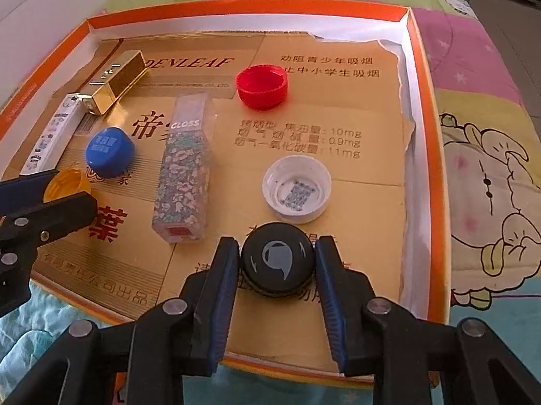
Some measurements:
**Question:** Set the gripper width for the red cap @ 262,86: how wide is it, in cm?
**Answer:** roughly 3.1 cm

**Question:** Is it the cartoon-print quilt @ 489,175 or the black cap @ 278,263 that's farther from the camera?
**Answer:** the cartoon-print quilt

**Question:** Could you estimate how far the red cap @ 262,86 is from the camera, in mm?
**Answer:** roughly 186 mm

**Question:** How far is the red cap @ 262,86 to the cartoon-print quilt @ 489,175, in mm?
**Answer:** roughly 141 mm

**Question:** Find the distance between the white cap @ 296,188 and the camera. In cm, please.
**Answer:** roughly 14.1 cm

